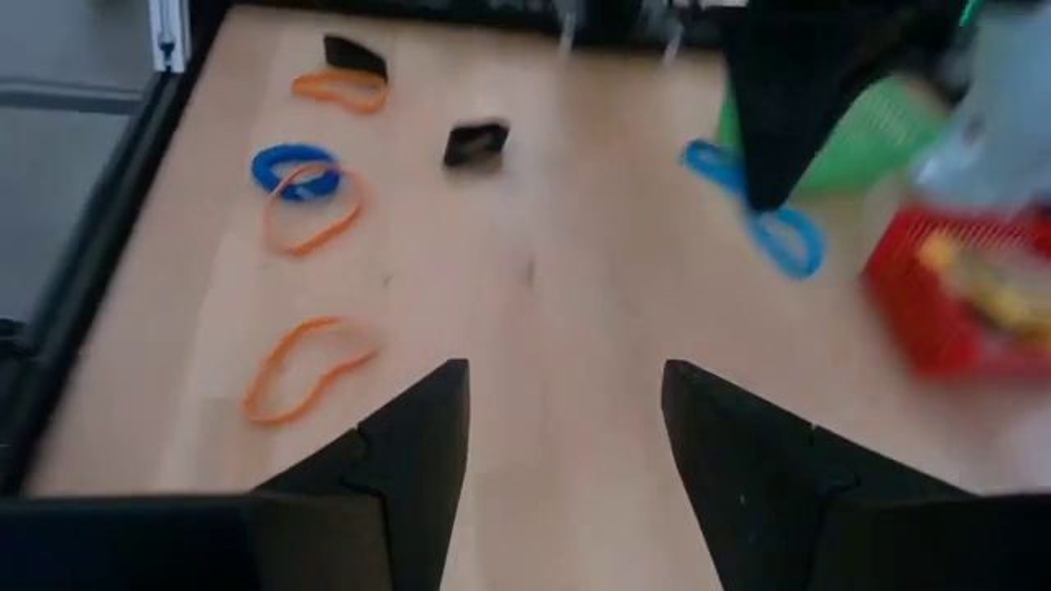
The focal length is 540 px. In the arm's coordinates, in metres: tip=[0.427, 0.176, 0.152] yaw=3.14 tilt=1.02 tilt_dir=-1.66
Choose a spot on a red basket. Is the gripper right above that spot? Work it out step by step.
Red basket: at (936, 329)
Going straight down, the gripper lands at: (495, 554)
Error right in the picture ≈ 0.260 m
Error up in the picture ≈ 0.126 m
Picture right, in the arm's axes = (cos(yaw), sin(yaw)) = (cos(3.14), sin(3.14)) = (-1.000, 0.002)
Picture up, in the arm's axes = (-sin(yaw), cos(yaw)) = (-0.002, -1.000)
Move = error right × picture right + error up × picture up = 0.260 × (-1.000, 0.002) + 0.126 × (-0.002, -1.000) = (-0.260, -0.125) m
New position = tip + move = (0.427, 0.176) + (-0.260, -0.125) = (0.167, 0.051) m
Length of the move = √((-0.260)² + (-0.125)²) = 0.288 m
Lined up (within 0.02 m)? 0.288 ≥ 0.02, so no
